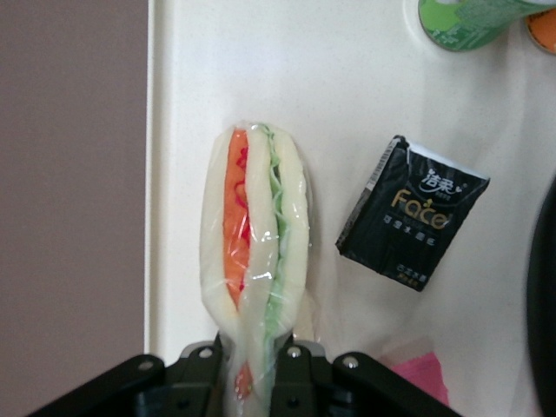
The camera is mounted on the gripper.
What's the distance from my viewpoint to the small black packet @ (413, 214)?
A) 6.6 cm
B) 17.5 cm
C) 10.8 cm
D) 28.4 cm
B

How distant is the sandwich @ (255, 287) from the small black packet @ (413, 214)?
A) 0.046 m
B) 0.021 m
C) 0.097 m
C

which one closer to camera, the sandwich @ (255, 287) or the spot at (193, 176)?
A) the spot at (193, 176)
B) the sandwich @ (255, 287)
B

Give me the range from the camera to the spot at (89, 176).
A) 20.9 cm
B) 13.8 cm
A

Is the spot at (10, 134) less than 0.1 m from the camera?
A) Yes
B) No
B

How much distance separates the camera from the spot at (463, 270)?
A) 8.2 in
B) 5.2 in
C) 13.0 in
A

